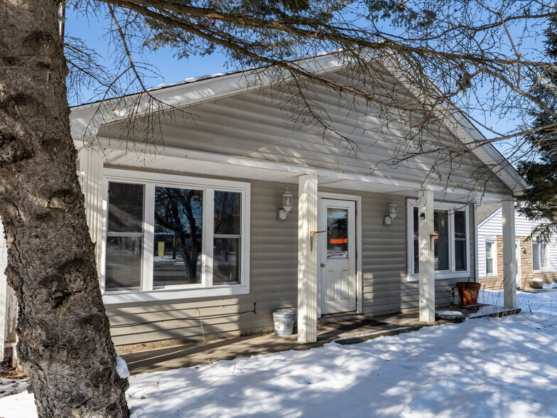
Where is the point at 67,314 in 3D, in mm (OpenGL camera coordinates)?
(-983, -492, -2131)

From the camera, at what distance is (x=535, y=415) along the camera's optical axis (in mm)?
4236

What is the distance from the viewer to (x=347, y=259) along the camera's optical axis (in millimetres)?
8545

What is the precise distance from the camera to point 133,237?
6.09 metres

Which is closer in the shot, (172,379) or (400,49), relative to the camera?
(400,49)

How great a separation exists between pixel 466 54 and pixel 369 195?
5.53m

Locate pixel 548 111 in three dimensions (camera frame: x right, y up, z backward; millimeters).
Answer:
(2333, 843, -3881)

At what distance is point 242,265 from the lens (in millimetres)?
7028

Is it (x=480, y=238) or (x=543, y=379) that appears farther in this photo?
(x=480, y=238)

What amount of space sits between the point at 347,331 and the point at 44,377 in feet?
18.4

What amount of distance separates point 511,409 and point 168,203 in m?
4.78

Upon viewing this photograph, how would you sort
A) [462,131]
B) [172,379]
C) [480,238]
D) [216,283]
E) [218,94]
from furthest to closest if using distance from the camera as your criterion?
[480,238], [462,131], [216,283], [218,94], [172,379]

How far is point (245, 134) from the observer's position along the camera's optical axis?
19.9 feet

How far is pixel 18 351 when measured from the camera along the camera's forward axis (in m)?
2.15

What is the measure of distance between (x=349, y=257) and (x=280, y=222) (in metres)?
1.81

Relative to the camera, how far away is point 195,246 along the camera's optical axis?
6.69 metres

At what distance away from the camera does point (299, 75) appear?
385 cm

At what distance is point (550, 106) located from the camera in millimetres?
6225

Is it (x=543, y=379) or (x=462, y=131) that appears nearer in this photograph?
(x=543, y=379)

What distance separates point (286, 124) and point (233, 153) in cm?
105

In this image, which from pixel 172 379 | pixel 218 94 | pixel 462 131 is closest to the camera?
pixel 172 379

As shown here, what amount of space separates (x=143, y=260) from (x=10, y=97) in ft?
13.8

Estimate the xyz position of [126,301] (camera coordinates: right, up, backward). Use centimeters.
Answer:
(-196, -119, -588)
